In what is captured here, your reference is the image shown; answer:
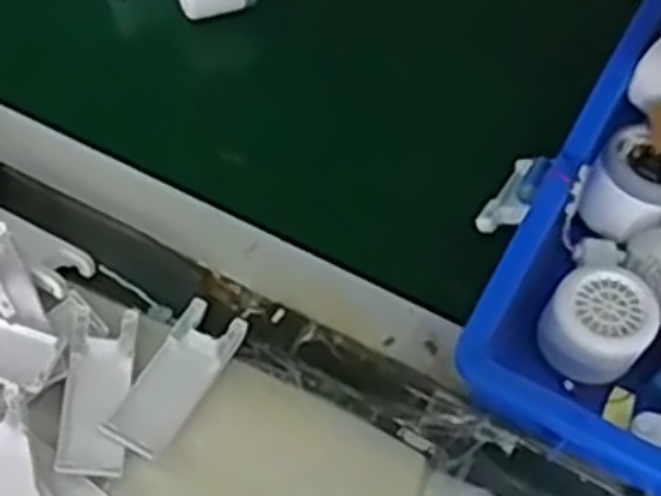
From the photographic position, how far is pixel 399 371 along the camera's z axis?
0.614 m

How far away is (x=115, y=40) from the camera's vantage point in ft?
2.471

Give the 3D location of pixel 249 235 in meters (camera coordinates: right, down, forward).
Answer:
(-0.055, -0.007, 0.654)

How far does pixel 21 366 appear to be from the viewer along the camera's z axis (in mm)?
560

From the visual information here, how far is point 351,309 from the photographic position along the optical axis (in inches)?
24.56

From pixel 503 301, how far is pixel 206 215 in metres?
0.215

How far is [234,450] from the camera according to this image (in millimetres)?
563

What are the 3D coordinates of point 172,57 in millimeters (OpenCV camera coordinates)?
(-122, -143, 755)

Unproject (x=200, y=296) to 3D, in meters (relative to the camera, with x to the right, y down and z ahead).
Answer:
(-0.082, 0.030, 0.608)

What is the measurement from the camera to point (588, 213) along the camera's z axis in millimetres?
621

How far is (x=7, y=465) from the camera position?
1.776ft

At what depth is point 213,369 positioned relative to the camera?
58.8cm

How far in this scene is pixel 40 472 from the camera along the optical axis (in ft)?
1.785
